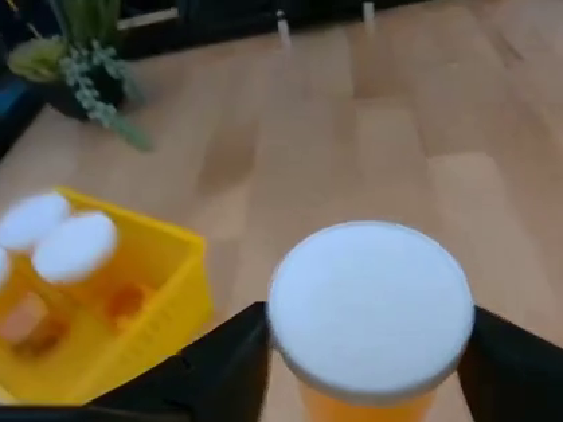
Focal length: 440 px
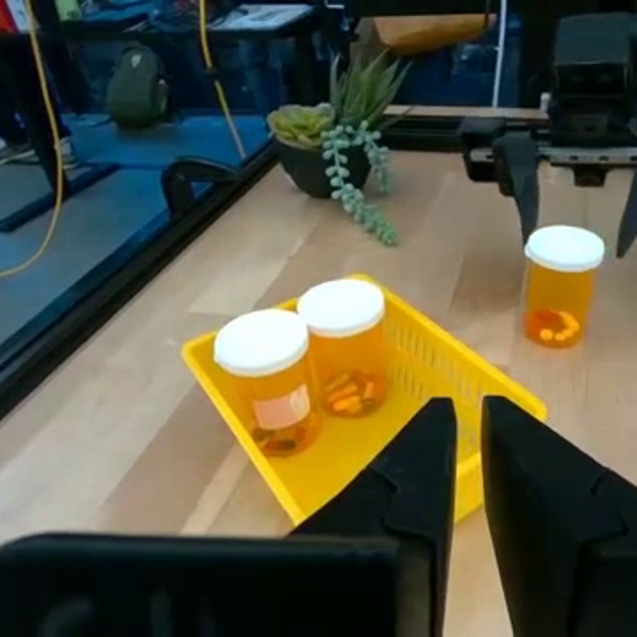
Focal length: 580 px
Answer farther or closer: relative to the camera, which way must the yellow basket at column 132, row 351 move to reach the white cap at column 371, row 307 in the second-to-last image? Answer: closer
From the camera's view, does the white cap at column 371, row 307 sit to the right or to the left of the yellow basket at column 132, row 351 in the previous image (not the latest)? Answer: right
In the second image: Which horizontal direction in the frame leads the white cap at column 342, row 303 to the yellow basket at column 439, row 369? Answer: right
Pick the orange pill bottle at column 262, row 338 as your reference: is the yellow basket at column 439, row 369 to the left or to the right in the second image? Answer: right
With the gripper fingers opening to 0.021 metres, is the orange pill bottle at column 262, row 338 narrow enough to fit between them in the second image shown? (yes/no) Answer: no
